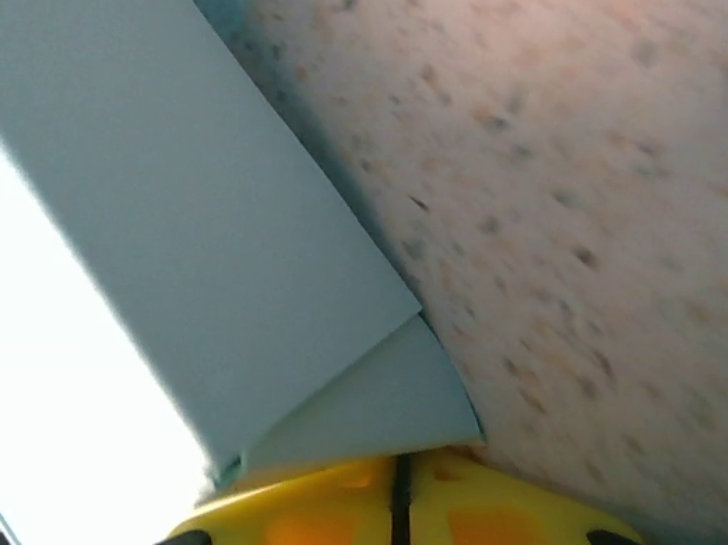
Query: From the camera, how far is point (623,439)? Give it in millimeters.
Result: 65 millimeters or so.
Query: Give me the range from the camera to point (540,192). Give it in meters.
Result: Its depth is about 0.07 meters.
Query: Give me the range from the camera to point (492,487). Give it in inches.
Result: It's 3 inches away.
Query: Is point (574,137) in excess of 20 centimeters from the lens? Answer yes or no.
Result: no
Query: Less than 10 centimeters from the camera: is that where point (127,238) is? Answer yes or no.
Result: yes
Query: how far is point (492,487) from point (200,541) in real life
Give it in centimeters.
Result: They're about 4 centimeters apart.
